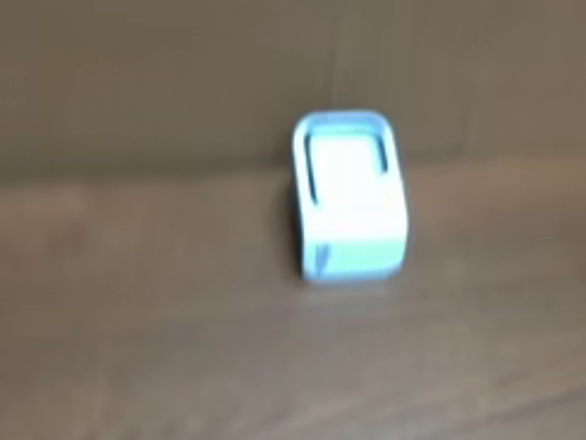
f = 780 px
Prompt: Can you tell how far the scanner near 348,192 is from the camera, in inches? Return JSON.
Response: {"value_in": 26.0}

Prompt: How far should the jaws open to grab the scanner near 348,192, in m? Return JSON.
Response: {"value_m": 0.095}

